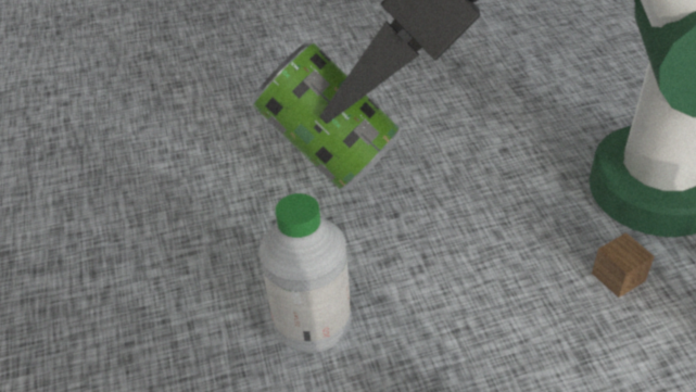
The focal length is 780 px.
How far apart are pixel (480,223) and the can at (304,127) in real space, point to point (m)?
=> approximately 0.178 metres
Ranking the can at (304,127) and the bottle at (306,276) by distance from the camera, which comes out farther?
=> the can
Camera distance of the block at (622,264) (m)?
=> approximately 0.599 metres
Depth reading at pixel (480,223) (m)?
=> approximately 0.682 metres
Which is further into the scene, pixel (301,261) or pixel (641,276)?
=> pixel (641,276)
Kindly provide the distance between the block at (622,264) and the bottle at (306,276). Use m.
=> approximately 0.254 metres
